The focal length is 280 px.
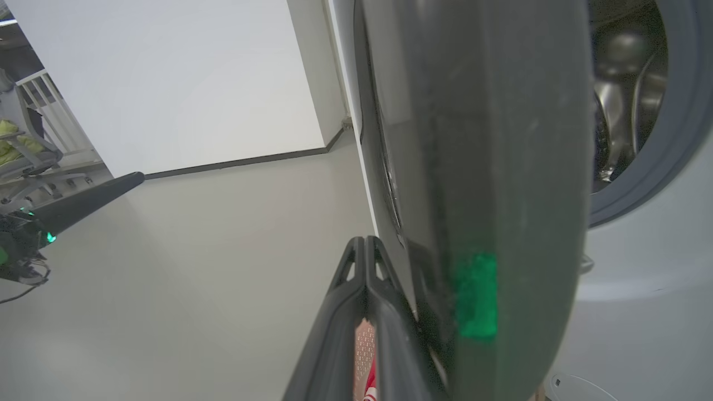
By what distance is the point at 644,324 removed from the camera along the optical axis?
245mm

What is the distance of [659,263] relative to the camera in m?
0.224

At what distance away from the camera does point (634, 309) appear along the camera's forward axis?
24.8 centimetres

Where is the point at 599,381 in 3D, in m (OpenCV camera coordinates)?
(0.289, 0.212, 0.311)

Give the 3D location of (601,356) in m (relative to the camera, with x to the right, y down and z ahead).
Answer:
(0.277, 0.173, 0.296)

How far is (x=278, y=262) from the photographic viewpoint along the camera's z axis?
0.845m

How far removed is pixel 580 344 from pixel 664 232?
0.561 ft

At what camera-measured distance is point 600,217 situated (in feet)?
0.845

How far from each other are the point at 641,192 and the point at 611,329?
0.151 metres

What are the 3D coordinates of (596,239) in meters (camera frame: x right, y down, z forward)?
(0.241, 0.037, 0.267)

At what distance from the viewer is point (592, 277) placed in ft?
0.914

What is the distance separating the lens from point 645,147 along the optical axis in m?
0.204

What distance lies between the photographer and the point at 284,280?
76.2 cm

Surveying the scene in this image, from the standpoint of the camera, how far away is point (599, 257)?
0.889 feet

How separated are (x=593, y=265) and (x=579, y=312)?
0.060 m
